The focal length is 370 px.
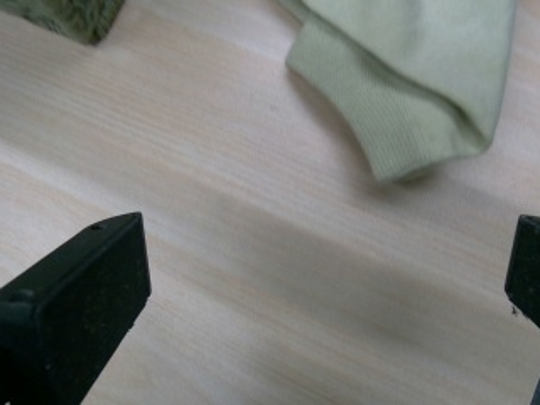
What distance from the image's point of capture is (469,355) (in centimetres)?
12.2

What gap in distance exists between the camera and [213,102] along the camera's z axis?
146 mm

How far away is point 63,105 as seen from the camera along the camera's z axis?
153 mm

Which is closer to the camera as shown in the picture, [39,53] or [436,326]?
[436,326]

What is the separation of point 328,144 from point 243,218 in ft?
0.139

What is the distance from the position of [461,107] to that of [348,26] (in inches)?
2.12

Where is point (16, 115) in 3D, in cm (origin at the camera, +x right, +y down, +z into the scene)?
(-10.3, -3.6, 15.5)

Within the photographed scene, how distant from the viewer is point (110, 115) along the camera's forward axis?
0.150 metres

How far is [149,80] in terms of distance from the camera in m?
0.150

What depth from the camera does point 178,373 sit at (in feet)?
0.442

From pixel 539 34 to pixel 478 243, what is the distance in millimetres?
85

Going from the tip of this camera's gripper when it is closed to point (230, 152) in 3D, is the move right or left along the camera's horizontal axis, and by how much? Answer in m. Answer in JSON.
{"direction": "left", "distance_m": 0.031}

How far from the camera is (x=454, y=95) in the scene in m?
0.133

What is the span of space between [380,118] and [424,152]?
0.068 feet

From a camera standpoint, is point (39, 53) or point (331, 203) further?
point (39, 53)

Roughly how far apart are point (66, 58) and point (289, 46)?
9.2 cm

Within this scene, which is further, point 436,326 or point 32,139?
point 32,139

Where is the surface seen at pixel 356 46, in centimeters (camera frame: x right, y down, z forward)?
(3.4, -6.1, 14.1)

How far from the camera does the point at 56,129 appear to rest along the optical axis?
15.2 cm

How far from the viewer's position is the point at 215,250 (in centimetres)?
13.8

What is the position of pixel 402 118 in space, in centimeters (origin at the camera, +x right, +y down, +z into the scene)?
(5.0, -3.2, 13.6)

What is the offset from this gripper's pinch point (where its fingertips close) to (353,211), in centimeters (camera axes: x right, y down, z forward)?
(1.5, -0.3, 2.2)

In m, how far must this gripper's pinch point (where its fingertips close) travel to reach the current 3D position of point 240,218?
0.038

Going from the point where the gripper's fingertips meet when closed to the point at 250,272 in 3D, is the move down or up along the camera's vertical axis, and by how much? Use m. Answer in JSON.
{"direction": "down", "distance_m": 0.019}

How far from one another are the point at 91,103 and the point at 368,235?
12.1cm
